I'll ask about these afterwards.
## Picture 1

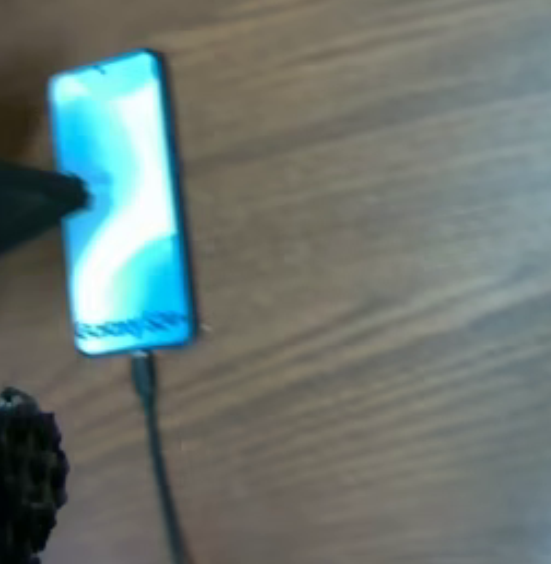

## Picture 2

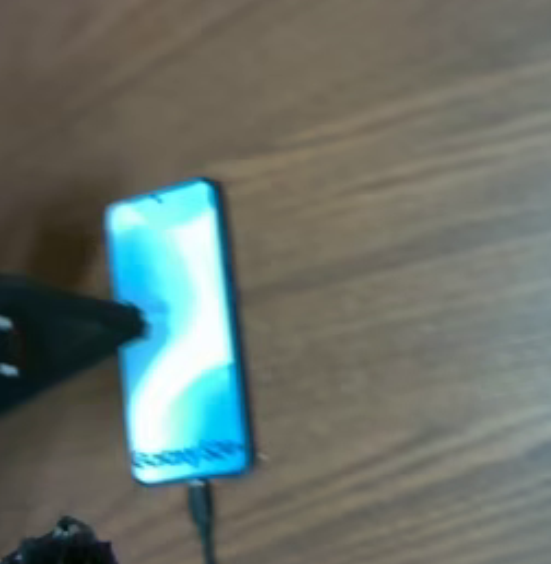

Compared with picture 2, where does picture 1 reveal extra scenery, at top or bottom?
Bottom.
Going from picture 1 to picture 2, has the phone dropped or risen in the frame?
Dropped.
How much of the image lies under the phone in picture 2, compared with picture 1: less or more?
Less.
